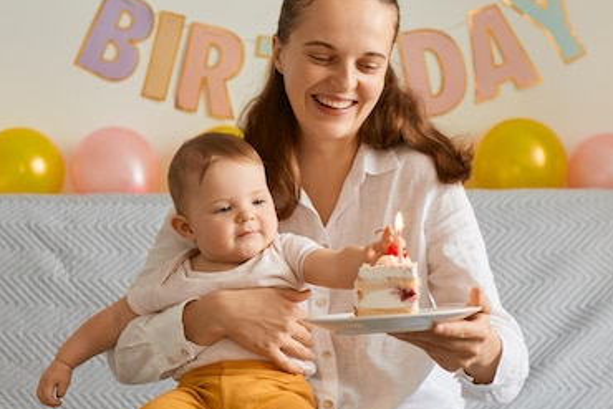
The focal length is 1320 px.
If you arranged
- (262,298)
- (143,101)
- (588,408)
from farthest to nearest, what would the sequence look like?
(143,101)
(588,408)
(262,298)

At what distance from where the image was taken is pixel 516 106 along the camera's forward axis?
3215mm

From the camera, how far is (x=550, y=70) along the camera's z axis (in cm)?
322

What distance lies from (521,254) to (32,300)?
3.24 feet

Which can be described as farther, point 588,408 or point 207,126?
point 207,126

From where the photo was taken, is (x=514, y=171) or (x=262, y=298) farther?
(x=514, y=171)

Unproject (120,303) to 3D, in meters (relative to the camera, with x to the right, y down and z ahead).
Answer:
(-0.28, 0.15, 1.94)

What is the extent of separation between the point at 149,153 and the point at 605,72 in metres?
1.13

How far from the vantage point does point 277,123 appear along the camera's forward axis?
2.04 meters

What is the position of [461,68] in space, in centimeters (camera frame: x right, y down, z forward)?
(37, -33, 320)

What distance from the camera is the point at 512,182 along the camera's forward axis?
2899 mm

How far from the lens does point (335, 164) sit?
2.01m

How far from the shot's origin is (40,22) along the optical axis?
3165 mm

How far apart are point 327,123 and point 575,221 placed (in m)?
0.96

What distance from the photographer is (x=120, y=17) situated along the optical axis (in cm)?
318

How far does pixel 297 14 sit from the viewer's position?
1.92 metres

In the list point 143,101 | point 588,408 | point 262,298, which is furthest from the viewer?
point 143,101

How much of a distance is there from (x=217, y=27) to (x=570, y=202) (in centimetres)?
98

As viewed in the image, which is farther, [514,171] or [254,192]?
[514,171]

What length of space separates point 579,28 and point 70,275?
1402 mm

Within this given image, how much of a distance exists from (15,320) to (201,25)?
93 cm

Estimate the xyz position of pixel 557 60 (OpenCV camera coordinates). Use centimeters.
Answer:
(61, -35, 322)

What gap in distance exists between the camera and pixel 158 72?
10.4 feet
